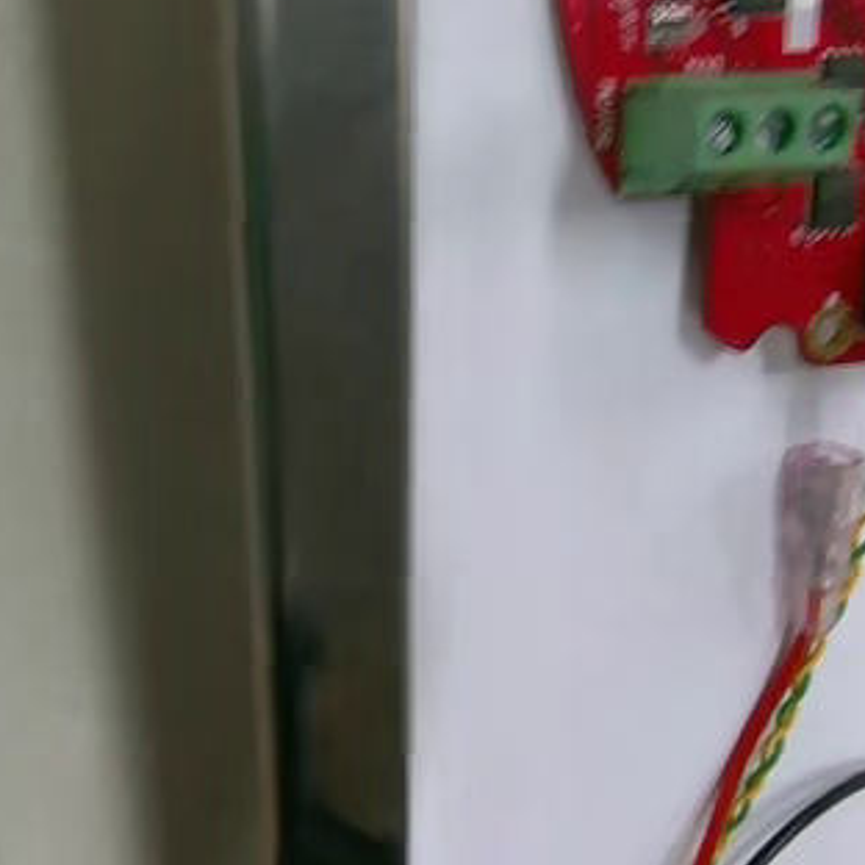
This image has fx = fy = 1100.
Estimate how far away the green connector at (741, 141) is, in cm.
11.2
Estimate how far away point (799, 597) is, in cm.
14.3
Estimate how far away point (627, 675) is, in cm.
13.6
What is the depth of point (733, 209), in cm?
11.7
